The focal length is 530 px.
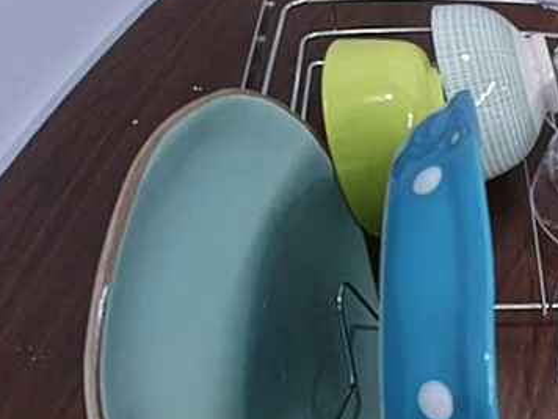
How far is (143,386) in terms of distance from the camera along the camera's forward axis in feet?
0.429

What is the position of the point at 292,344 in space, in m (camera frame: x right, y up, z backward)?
(0.005, -0.055, -0.211)

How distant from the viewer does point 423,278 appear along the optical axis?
10.9 centimetres

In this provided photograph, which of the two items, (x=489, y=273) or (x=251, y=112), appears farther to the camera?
(x=251, y=112)

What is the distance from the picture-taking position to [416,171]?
12.9cm

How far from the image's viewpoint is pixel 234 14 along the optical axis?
1.585ft

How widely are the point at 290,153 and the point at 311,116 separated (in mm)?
184

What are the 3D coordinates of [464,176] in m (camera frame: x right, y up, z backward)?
(0.042, 0.008, -0.115)

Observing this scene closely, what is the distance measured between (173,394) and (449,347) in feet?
0.277

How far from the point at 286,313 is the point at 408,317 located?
0.108 meters

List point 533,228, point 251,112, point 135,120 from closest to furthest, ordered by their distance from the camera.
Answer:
point 251,112, point 533,228, point 135,120

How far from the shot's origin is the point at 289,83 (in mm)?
417

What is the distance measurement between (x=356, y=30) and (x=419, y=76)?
20.8 cm

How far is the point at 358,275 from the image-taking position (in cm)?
26.0

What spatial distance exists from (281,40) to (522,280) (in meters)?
0.287

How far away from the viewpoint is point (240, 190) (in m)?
0.190

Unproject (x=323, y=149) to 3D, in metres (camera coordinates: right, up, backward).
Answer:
(0.020, 0.027, -0.239)

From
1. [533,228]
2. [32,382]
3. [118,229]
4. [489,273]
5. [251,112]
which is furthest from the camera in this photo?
[32,382]

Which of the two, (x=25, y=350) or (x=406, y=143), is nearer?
(x=406, y=143)

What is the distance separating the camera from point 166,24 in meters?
0.498

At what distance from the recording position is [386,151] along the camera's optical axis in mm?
239

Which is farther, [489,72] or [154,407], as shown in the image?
[489,72]

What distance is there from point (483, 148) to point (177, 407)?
0.663 feet
